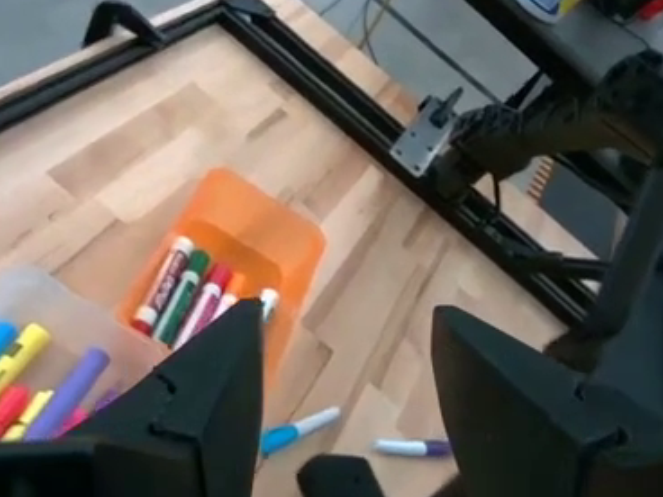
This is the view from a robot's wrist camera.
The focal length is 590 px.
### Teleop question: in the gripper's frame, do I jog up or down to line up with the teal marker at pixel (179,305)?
down

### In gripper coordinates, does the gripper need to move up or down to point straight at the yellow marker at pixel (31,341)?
down

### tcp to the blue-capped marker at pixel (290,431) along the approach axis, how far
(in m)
approximately 0.30 m

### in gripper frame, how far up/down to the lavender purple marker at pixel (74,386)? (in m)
down by 0.19 m

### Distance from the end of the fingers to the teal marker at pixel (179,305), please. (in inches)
approximately 16 in

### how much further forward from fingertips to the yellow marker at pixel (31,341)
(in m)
approximately 0.27 m

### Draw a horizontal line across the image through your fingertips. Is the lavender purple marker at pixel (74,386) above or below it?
below

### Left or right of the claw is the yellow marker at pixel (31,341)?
left

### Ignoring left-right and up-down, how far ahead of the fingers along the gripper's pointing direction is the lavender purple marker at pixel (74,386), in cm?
approximately 25 cm

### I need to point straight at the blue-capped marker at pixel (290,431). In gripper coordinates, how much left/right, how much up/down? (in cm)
left by 2 cm, down by 27 cm

